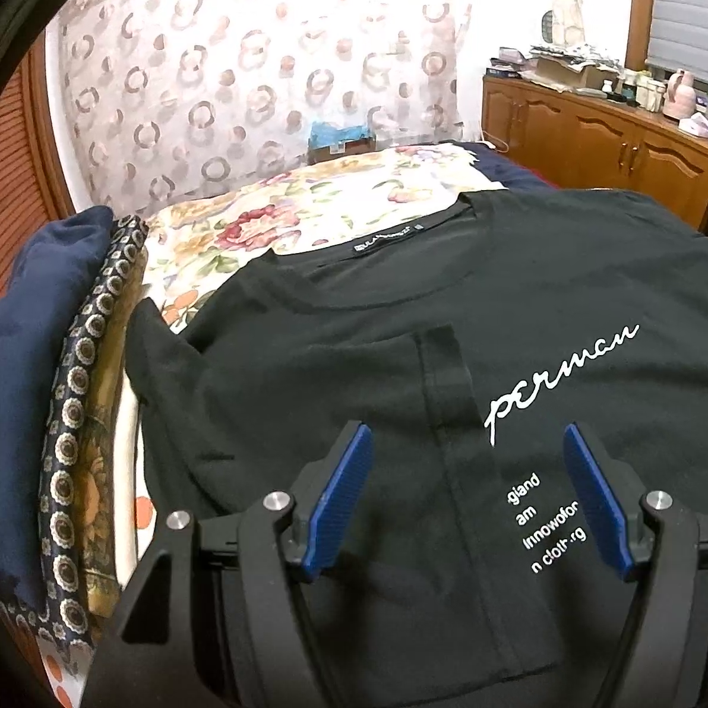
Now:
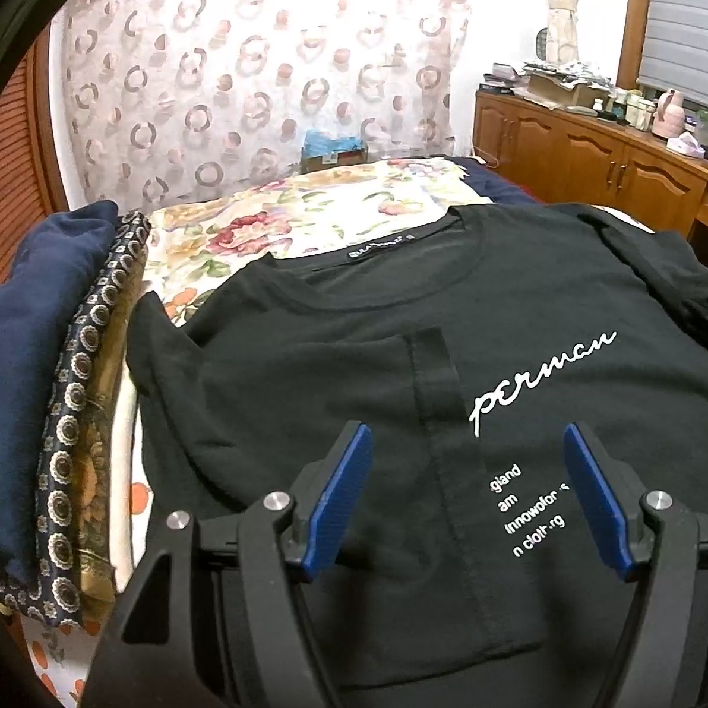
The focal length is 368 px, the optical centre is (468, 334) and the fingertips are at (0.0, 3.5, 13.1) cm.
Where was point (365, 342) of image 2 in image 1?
[371, 343]
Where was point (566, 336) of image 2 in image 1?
[586, 331]
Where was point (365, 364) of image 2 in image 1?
[371, 367]
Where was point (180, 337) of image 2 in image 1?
[178, 345]
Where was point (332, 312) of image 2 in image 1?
[337, 310]
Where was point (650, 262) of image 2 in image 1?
[671, 248]
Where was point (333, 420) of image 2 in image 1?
[338, 430]
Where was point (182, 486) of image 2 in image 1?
[185, 504]
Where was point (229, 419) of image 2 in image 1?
[230, 431]
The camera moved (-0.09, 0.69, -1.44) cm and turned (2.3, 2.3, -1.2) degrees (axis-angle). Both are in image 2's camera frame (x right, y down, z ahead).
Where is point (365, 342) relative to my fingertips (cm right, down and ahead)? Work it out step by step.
Match in image 1: (371, 343)
Lens distortion: small
Corrected for the turn = (371, 343) rotated by (-2.3, -2.3, 1.2) degrees = (355, 356)
Parallax in y = 356 − 342 = 14 px
Pixels from centre = 356 − 334 = 22 px
Depth = (focal length × move down − pixels from centre × move ahead) ÷ parallax = (368 × 0.69 − 22 × (-1.44)) ÷ 14 = (253.92 − (-31.68)) ÷ 14 = 285.6 ÷ 14 = 20.4 cm
Right of the camera ≈ -5.9 cm
Down from the camera ≈ 0.5 cm
From the fingertips = (right, down, depth) − fingertips = (-5.9, 0.5, 20.4) − (0.0, 3.5, 13.1) = (-5.9, -3.0, 7.3) cm
If I closed now, would that point be between the fingertips? no
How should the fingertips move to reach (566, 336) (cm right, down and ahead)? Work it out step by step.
Match in image 1: (586, 331)
Lens distortion: small
Corrected for the turn = (586, 331) rotated by (-2.3, -2.3, 1.2) degrees = (570, 348)
Parallax in y = 348 − 336 = 12 px
Pixels from centre = 348 − 334 = 14 px
Depth = (focal length × move down − pixels from centre × move ahead) ÷ parallax = (368 × 0.69 − 14 × (-1.44)) ÷ 12 = (253.92 − (-20.16)) ÷ 12 = 274.08 ÷ 12 = 22.8 cm
Right of the camera = (x − centre x) × depth ÷ focal length = (566 − 468) × 22.8 ÷ 368 = 6.1 cm
Down from the camera = (y − centre y) × depth ÷ focal length = (336 − 334) × 22.8 ÷ 368 = 0.1 cm
From the fingertips = (right, down, depth) − fingertips = (6.1, 0.1, 22.8) − (0.0, 3.5, 13.1) = (6.1, -3.4, 9.7) cm
If I closed now, would that point be between the fingertips? no
